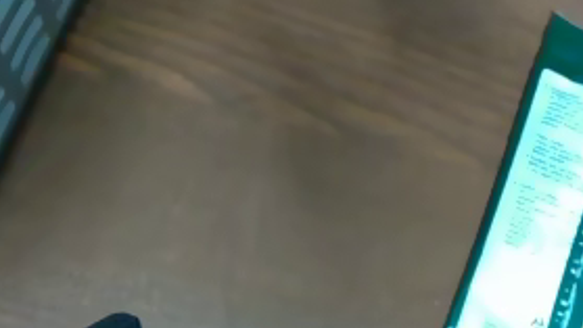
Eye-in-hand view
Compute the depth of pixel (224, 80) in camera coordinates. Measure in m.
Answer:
0.409 meters
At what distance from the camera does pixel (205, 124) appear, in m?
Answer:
0.402 meters
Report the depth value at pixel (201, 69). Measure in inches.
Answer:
16.1 inches
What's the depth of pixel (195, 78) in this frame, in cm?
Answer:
40.8 centimeters
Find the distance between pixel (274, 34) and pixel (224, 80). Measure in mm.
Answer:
41 millimeters
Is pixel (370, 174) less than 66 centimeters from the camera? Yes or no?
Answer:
yes
